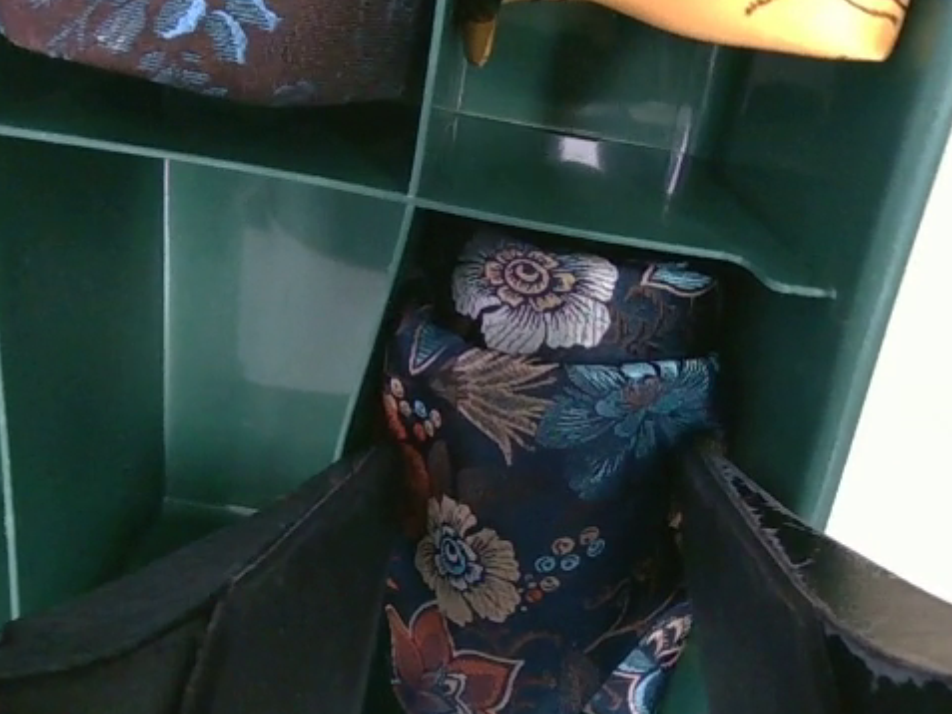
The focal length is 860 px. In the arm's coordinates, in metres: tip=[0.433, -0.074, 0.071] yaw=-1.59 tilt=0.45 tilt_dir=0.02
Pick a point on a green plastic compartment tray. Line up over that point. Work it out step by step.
Green plastic compartment tray: pixel (62, 262)
Spot straight below the gripper: (533, 463)
Offset right in the image: about -0.082 m
Offset up in the image: about 0.031 m
Image right, in the arm's axes = (cos(yaw), sin(yaw)) = (cos(-1.59), sin(-1.59)) = (-0.019, -1.000)
Image up, in the arm's axes = (-sin(yaw), cos(yaw)) = (1.000, -0.019)
Move = offset right * image right + offset up * image up = -0.082 * (-0.019, -1.000) + 0.031 * (1.000, -0.019) = (0.033, 0.081) m
Target = tip + move = (0.433, -0.074) + (0.033, 0.081) = (0.466, 0.007) m
Distance to move = sqrt(0.033^2 + 0.081^2) = 0.087 m
Lined up to begin with (within 0.02 m)? 0.087 >= 0.02, so no
